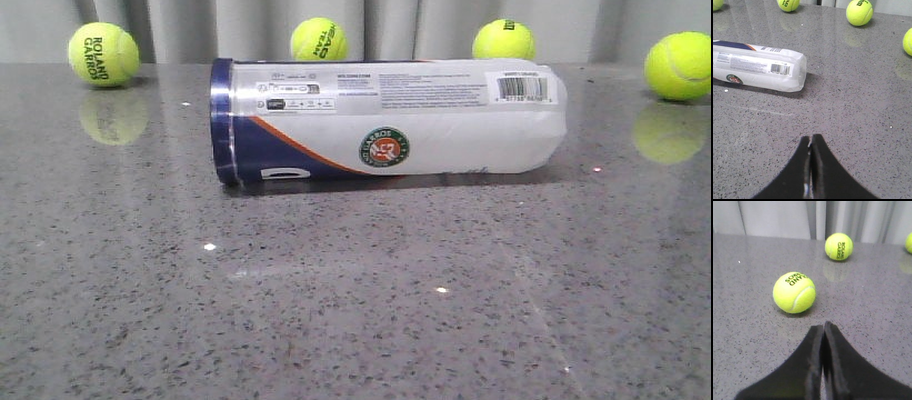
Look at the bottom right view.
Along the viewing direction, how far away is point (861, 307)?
Approximately 36.4 centimetres.

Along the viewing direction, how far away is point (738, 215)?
Approximately 60.4 centimetres.

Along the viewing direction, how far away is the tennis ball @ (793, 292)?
Approximately 30.6 centimetres.

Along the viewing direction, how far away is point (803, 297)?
Approximately 31.3 centimetres.

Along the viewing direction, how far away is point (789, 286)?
Approximately 30.8 centimetres.

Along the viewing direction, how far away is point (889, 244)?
Approximately 61.5 centimetres.

